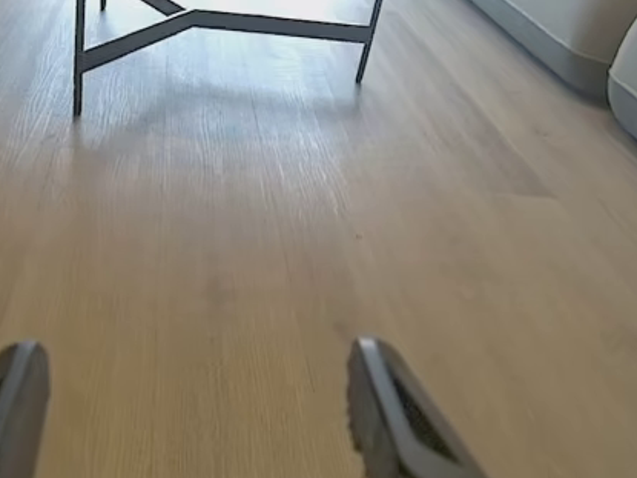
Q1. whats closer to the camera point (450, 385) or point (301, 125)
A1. Point (450, 385)

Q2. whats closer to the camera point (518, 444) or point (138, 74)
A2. Point (518, 444)

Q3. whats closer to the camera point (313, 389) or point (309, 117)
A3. Point (313, 389)

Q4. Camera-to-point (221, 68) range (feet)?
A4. 6 feet

